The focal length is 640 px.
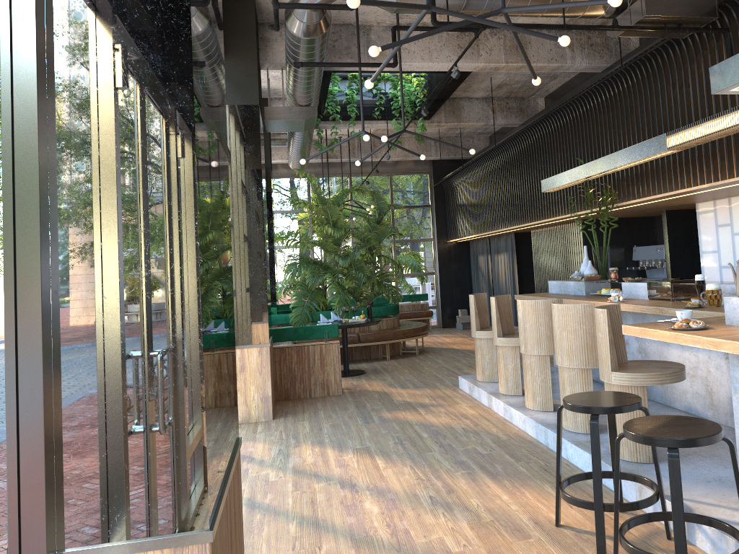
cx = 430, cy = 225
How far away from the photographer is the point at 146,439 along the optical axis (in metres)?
1.73

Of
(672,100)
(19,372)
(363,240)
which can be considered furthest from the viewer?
(363,240)

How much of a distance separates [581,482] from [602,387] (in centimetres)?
239

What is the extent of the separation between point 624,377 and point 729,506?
964 millimetres

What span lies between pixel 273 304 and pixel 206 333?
8.87m

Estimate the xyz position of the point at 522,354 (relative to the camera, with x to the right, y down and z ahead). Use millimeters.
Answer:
(835, 1164, 5790)

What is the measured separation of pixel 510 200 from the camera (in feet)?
35.9

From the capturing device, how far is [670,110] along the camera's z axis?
6.35m

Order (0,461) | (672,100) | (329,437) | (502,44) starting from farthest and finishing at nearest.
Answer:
(502,44) → (672,100) → (329,437) → (0,461)

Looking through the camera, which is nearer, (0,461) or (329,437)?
(0,461)

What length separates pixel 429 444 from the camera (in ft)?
17.3

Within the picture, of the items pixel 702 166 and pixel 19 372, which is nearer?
pixel 19 372

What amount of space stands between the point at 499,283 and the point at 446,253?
2.39 meters

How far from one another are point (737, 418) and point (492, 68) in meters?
5.79

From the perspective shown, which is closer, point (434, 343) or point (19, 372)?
point (19, 372)

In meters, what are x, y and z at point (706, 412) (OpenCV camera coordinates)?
(2.16, 1.46, 5.00)

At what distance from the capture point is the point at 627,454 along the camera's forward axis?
409cm

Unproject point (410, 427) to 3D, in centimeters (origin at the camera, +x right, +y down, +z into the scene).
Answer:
(-18, 186, 590)

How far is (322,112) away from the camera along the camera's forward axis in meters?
10.3

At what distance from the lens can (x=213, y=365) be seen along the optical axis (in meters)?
2.01

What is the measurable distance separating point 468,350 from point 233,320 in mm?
8478

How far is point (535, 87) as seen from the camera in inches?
436

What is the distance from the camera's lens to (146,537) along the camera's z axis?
1717 mm
